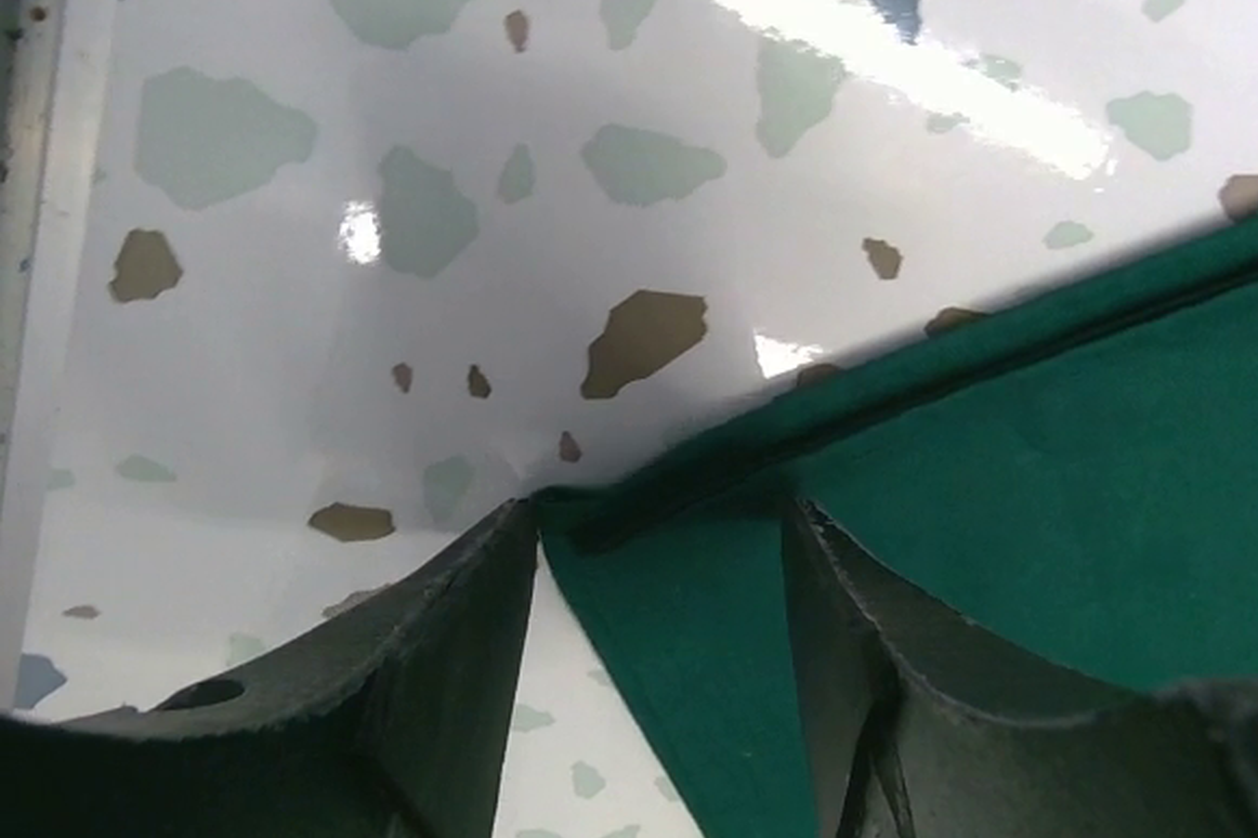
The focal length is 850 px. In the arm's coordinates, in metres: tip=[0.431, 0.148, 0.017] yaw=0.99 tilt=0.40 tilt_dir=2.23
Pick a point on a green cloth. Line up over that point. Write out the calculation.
Green cloth: pixel (1129, 468)
Spot straight below the gripper: (659, 505)
Error right in the picture ~ 0.092 m
Error up in the picture ~ -0.001 m
Picture right, in the arm's axes = (cos(yaw), sin(yaw)) = (cos(0.99), sin(0.99)) = (0.549, 0.836)
Picture up, in the arm's axes = (-sin(yaw), cos(yaw)) = (-0.836, 0.549)
Move = error right * picture right + error up * picture up = 0.092 * (0.549, 0.836) + (-0.001) * (-0.836, 0.549) = (0.051, 0.076) m
New position = tip + move = (0.431, 0.148) + (0.051, 0.076) = (0.482, 0.224) m
Distance to move = sqrt(0.051**2 + 0.076**2) = 0.092 m
Lined up already (within 0.02 m)? 0.092 >= 0.02, so no
